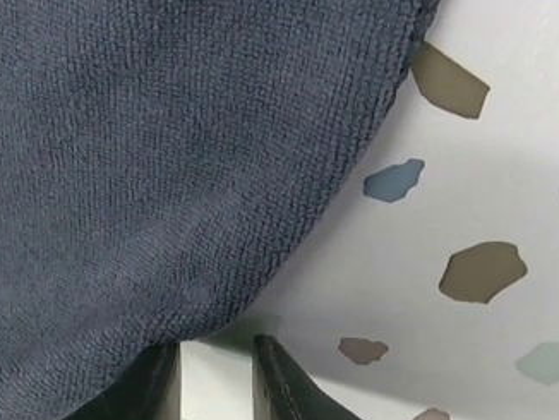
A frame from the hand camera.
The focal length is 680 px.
Question: If the jaws kept going straight ahead, would they pass within 30 millimeters of the towel near x=11, y=114? Answer yes or no.
Answer: no

Question: For this image, determine the depth of the towel near x=11, y=114. Roughly is fine.
Answer: 131 millimeters

